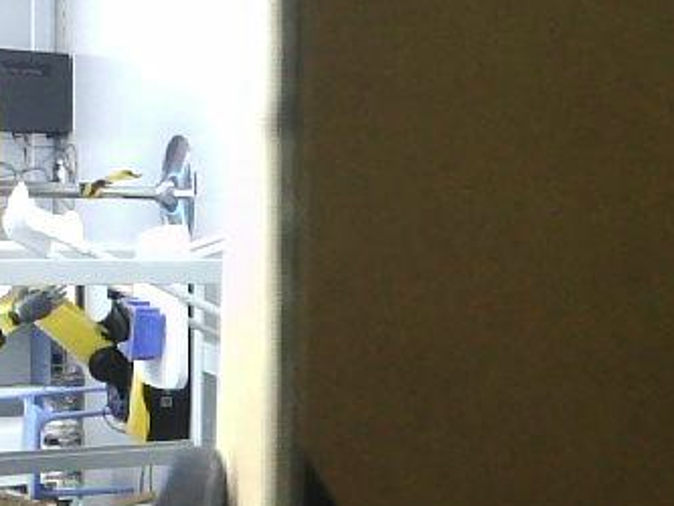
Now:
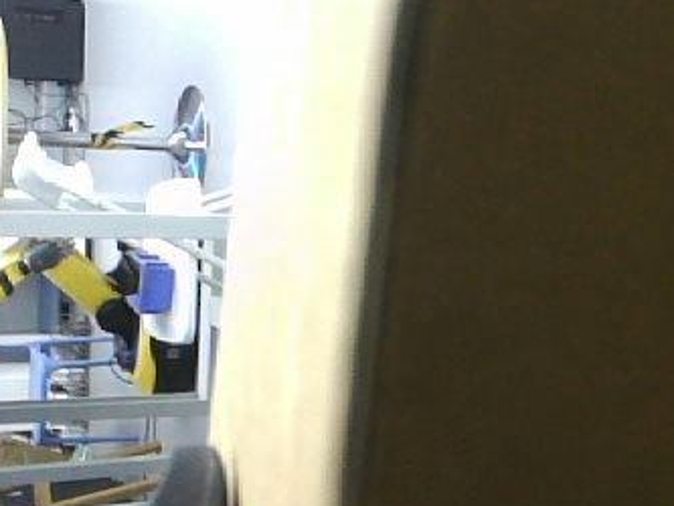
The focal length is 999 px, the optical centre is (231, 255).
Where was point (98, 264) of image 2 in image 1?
[89, 312]
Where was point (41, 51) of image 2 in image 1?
[29, 104]
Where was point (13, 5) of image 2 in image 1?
[1, 59]
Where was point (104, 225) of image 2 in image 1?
[94, 272]
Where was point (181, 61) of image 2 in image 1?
[166, 112]
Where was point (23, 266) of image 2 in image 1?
[14, 316]
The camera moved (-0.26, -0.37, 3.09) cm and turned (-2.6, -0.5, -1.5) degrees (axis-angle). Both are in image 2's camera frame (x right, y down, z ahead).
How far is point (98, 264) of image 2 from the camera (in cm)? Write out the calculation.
In image 1: (89, 312)
Lens distortion: small
Corrected for the turn = (89, 312) rotated by (2.6, 0.5, 1.5) degrees = (97, 263)
Disparity in x = 97 - 98 = -1 px, too small to triangulate
Depth: about 390.3 cm
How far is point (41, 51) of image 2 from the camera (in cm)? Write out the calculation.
In image 1: (29, 104)
Lens distortion: small
Corrected for the turn = (29, 104) rotated by (2.6, 0.5, 1.5) degrees = (41, 52)
Disparity in y = 52 - 51 = 1 px, too small to triangulate
Depth: about 623.8 cm
